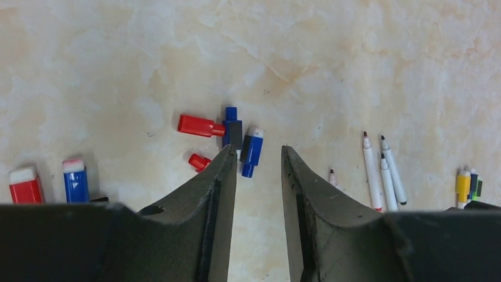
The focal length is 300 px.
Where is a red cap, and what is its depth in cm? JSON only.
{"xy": [195, 125], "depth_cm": 21.7}
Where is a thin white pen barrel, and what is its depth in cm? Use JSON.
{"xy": [397, 184], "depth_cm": 33.9}
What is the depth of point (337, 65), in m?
0.295
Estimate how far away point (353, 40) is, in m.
0.305
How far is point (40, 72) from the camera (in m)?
0.182
